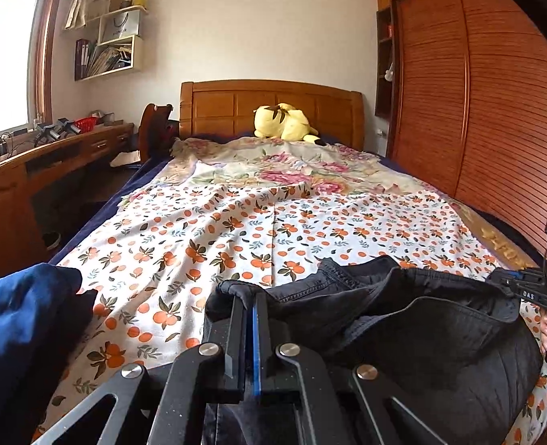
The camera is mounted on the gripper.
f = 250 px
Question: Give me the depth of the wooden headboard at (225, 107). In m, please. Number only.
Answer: 1.67

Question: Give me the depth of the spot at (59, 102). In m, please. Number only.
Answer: 1.11

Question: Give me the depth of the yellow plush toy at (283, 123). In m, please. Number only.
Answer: 1.56

